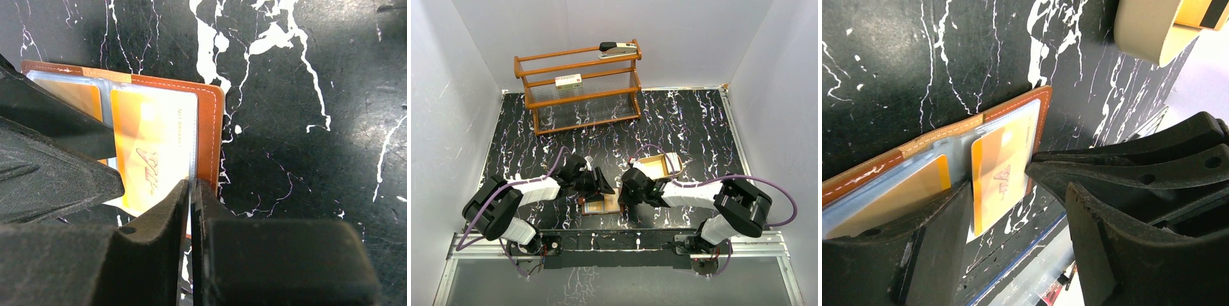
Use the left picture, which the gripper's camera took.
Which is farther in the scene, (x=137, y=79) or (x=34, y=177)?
(x=137, y=79)

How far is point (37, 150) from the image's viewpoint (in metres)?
0.096

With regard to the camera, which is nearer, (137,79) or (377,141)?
(377,141)

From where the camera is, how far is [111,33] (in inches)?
5.78

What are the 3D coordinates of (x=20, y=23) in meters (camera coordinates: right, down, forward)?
(-0.133, -0.095, 0.180)

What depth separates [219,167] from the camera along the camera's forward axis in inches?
5.71

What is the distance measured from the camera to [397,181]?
10.6cm

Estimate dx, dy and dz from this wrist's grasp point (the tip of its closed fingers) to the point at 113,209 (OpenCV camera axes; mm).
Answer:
(-68, 29, 60)

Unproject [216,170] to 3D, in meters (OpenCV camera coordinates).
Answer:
(0.007, 0.009, 0.144)

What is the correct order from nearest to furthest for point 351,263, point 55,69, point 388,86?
point 351,263
point 388,86
point 55,69

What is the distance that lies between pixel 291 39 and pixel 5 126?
0.384 feet

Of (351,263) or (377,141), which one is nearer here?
(351,263)

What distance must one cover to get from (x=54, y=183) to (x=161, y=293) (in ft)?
0.212

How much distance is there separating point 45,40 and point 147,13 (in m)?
0.093

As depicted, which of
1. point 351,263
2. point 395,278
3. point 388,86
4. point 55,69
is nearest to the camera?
point 351,263

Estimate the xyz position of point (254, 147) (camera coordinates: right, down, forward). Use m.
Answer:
(0.026, -0.004, 0.131)

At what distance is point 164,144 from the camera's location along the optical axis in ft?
0.483

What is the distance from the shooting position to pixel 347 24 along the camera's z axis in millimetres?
95

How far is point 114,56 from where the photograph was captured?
151 mm

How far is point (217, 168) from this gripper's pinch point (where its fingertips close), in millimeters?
19

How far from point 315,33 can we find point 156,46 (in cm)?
8.1

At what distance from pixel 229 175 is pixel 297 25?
0.265 ft

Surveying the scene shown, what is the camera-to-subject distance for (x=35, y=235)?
0.108 feet

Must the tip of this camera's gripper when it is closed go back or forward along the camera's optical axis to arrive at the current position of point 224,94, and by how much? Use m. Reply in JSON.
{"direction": "back", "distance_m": 0.022}

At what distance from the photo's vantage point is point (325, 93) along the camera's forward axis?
107 mm

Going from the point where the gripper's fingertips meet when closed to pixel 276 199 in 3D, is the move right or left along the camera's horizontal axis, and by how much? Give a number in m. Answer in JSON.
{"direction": "right", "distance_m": 0.047}

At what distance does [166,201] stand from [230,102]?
0.195ft
